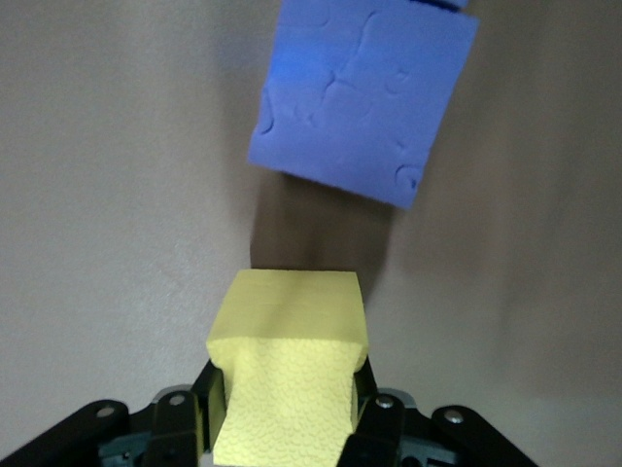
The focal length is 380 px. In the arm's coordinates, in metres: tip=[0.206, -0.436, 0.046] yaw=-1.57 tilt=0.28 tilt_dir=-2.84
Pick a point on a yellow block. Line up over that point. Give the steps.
Yellow block: at (288, 344)
Where the gripper would land: (290, 380)
Gap right in the picture ≈ 0.000 m
Gap up in the picture ≈ 0.034 m
Picture right, in the arm's axes = (cos(yaw), sin(yaw)) = (cos(-1.57), sin(-1.57)) = (0.001, -1.000)
Picture up, in the arm's axes = (-sin(yaw), cos(yaw)) = (1.000, 0.001)
Move = gap right * picture right + gap up * picture up = 0.000 * (0.001, -1.000) + 0.034 * (1.000, 0.001) = (0.034, 0.000) m
New position = tip + move = (0.206, -0.436) + (0.034, 0.000) = (0.240, -0.436) m
Distance to move = sqrt(0.034^2 + 0.000^2) = 0.034 m
Lined up before the move (within 0.02 m)? 0.034 >= 0.02, so no
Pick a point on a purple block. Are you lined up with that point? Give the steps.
Purple block: at (363, 73)
Where the gripper would land: (290, 380)
Gap right in the picture ≈ 0.028 m
Gap up in the picture ≈ 0.123 m
Picture right, in the arm's axes = (cos(yaw), sin(yaw)) = (cos(-1.57), sin(-1.57)) = (0.001, -1.000)
Picture up, in the arm's axes = (-sin(yaw), cos(yaw)) = (1.000, 0.001)
Move = gap right * picture right + gap up * picture up = 0.028 * (0.001, -1.000) + 0.123 * (1.000, 0.001) = (0.123, -0.028) m
New position = tip + move = (0.206, -0.436) + (0.123, -0.028) = (0.329, -0.464) m
Distance to move = sqrt(0.123^2 + (-0.028)^2) = 0.126 m
Lined up (within 0.02 m)? 0.126 >= 0.02, so no
